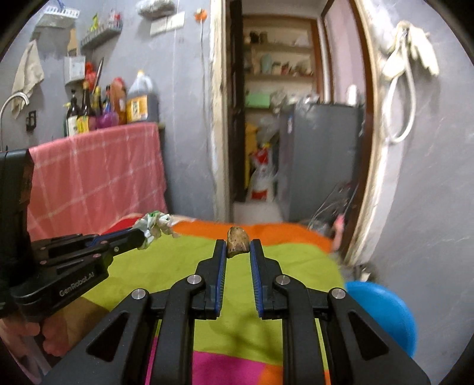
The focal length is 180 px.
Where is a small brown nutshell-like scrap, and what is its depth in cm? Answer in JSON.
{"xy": [236, 240], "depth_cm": 11.9}
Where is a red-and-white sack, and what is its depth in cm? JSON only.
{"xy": [262, 178], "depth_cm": 162.0}
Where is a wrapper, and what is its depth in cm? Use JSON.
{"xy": [155, 224], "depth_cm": 16.5}
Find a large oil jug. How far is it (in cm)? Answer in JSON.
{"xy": [141, 101], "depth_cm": 57.2}
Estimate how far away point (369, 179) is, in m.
0.671
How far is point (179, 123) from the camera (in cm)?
67.4
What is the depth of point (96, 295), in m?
0.186
